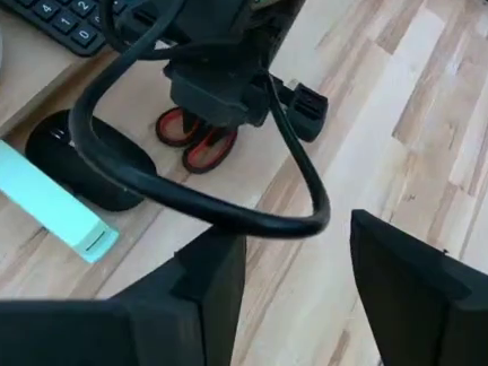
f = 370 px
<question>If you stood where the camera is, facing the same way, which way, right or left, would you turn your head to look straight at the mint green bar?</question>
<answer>Left.</answer>
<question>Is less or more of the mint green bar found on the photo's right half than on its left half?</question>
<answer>Less.</answer>
